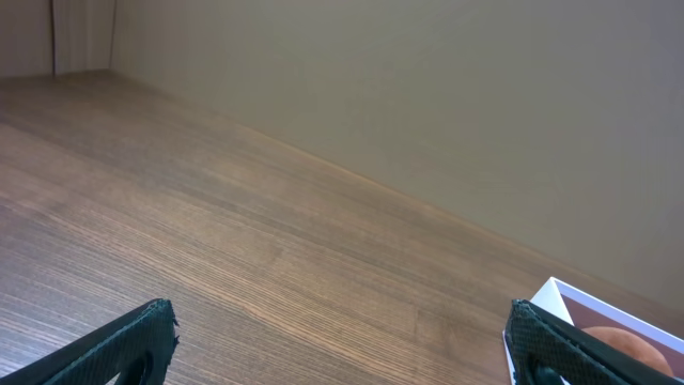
wrist image vertical delta from the gripper axis to the brown plush:
19.6cm down.
lateral correction for the brown plush:
26.2cm to the right.
fingertip advance needed to reach the brown plush:
16.4cm.
